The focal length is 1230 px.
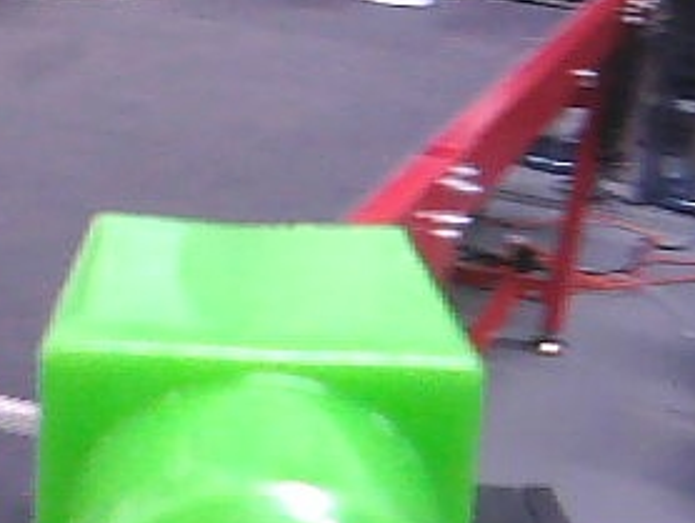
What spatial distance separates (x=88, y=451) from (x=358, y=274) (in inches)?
1.26

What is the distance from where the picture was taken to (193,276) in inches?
4.18

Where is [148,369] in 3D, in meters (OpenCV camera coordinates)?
(-0.015, 0.008, 0.092)

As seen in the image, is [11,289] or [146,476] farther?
[11,289]

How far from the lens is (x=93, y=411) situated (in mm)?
92

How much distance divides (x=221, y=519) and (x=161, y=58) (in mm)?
1424

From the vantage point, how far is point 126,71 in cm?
140.1

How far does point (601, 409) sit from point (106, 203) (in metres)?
1.750

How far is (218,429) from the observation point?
8.7 cm

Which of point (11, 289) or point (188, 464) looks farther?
point (11, 289)

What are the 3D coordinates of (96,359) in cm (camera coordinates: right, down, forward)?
(-1.9, 0.7, 9.1)

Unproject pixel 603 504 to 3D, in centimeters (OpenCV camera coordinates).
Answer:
(44.2, 42.3, 224.9)

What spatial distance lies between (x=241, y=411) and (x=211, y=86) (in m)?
1.311

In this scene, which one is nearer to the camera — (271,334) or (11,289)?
(271,334)

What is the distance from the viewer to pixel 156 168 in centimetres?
111.0

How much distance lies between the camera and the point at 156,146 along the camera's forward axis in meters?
1.170

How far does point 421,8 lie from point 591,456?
96.3cm

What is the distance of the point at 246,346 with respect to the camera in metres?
0.093

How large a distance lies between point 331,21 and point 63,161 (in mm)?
735

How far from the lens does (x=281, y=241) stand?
0.391 feet

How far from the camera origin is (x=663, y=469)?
7.794ft
